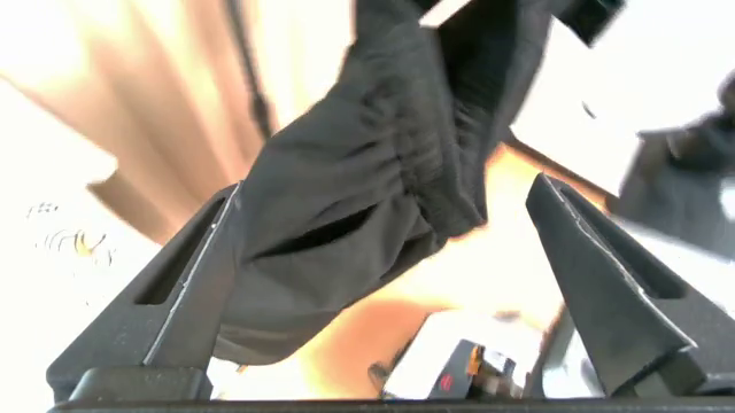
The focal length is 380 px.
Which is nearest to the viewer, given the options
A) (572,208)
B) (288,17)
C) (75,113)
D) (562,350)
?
(572,208)

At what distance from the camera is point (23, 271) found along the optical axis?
39.4 centimetres

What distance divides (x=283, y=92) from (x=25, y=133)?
64.3 cm

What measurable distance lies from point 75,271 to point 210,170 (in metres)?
0.51

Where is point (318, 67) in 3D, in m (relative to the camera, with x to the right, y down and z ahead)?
(-0.141, -0.411, 1.123)

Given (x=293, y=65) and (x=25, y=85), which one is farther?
(x=293, y=65)

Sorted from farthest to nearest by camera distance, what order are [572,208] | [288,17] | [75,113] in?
[288,17] → [75,113] → [572,208]

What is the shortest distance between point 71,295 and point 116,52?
1.321 ft

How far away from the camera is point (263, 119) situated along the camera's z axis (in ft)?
2.10

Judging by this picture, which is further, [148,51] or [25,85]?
[148,51]

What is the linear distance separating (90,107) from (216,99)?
0.32 meters

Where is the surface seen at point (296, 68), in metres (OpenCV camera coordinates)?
(-0.193, -0.380, 1.046)

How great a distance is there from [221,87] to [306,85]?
28.4cm

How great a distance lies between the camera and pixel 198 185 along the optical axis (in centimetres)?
104.0

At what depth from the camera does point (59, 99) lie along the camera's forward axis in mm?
555

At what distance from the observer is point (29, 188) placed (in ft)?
1.45

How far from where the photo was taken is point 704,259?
1.536ft

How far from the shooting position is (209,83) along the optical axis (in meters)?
0.87

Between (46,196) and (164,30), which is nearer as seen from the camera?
(46,196)

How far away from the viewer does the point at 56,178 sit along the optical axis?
514 millimetres

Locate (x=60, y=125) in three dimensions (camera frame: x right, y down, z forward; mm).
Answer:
(-458, -117, 554)

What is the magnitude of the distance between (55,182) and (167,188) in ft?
1.35

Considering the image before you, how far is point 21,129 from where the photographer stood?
491 millimetres
